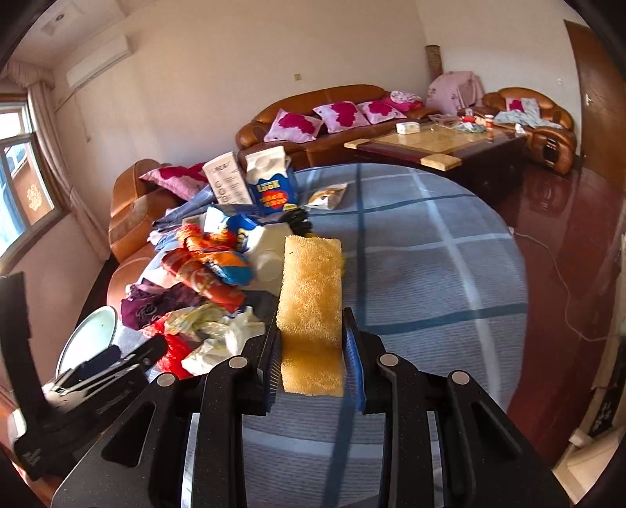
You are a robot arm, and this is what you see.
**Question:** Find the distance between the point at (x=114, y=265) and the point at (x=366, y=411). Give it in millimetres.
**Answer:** Approx. 2957 millimetres.

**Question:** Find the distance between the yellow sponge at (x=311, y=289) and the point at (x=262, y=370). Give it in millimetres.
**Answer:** Approx. 46 millimetres.

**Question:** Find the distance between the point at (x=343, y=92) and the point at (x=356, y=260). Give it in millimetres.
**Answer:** Approx. 2827 millimetres.

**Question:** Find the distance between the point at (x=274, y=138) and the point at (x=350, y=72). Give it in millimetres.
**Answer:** Approx. 1633 millimetres.

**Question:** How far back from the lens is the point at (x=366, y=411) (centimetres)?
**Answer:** Approx. 6.5 centimetres.

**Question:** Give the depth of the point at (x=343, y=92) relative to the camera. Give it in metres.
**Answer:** Approx. 2.322 metres.

